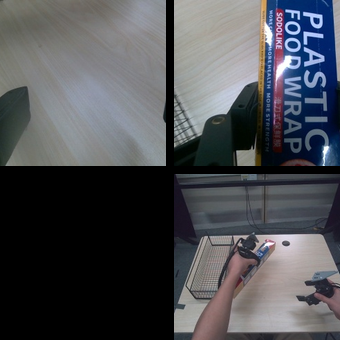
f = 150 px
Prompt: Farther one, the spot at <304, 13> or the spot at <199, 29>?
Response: the spot at <199, 29>

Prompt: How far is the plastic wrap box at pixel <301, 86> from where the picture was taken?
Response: about 3.4 inches

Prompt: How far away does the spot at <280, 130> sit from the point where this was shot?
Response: about 3.2 inches

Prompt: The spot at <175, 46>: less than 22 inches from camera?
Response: yes

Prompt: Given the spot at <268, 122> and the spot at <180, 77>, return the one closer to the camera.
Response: the spot at <268, 122>

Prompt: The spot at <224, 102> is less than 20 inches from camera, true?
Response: yes

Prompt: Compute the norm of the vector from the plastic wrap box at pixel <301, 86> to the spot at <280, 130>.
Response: about 1.1 inches

